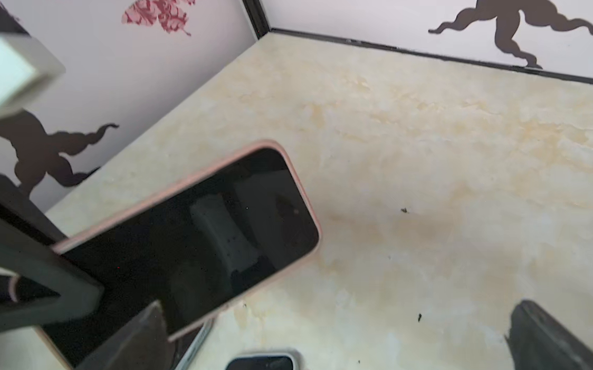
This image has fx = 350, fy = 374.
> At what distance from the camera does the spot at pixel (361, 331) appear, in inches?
14.3 inches
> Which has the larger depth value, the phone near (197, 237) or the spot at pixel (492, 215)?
The spot at pixel (492, 215)
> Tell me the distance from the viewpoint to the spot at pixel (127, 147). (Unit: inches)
28.2 inches
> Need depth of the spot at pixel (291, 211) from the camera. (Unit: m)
0.212 meters
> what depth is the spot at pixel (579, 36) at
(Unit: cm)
44.5 centimeters
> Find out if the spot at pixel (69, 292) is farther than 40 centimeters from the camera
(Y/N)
N
